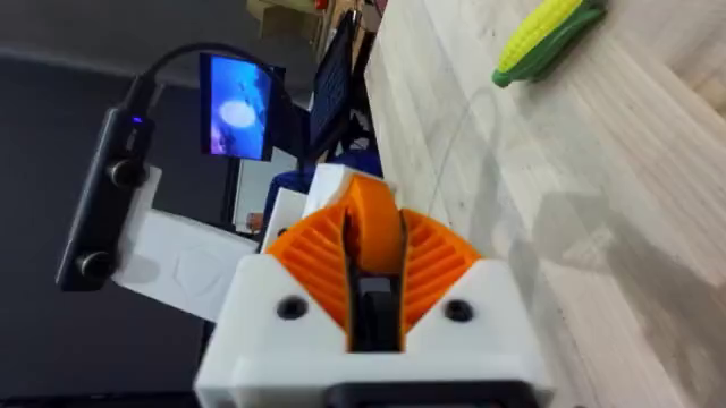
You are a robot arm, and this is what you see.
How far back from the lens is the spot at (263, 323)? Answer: 108mm
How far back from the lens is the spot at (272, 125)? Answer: 1962mm
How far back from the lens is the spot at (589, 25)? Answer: 286mm
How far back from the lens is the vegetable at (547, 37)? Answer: 283mm
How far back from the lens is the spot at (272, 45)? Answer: 2244mm
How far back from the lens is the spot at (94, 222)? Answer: 271mm
